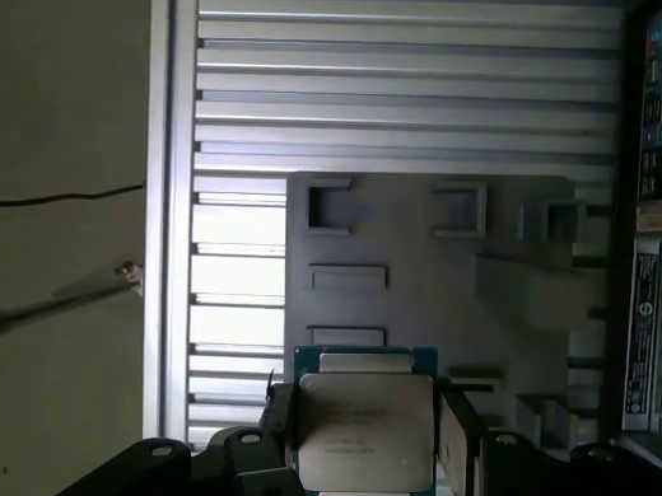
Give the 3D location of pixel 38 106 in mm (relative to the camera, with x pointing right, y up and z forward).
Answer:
(-719, 349, 1221)

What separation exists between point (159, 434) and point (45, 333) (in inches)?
40.70

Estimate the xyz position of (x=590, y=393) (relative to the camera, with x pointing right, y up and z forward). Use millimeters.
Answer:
(201, -113, 389)

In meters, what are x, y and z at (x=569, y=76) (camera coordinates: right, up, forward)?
(0.181, 0.130, 0.381)

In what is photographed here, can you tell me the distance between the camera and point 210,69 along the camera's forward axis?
38.9 cm

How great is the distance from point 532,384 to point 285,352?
0.192m

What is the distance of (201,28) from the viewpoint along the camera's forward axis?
0.385m

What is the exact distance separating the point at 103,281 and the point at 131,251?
0.105 metres

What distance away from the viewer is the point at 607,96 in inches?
14.98

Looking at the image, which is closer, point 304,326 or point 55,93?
point 304,326

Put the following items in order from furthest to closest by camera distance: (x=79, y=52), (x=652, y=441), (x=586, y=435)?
(x=79, y=52), (x=586, y=435), (x=652, y=441)

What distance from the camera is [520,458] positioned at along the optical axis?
10.5 centimetres

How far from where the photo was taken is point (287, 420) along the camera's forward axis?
0.438 ft

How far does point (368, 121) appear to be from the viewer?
38.6cm

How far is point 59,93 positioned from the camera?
122.0cm

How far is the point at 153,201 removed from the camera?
15.34 inches

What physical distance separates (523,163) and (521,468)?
1.059ft

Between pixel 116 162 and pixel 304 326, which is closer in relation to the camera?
pixel 304 326

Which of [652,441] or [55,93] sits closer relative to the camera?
[652,441]

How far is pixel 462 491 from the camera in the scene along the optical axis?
0.122 meters

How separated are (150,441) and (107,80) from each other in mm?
1300

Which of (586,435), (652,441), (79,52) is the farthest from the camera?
(79,52)

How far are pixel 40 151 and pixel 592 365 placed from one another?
1287 millimetres
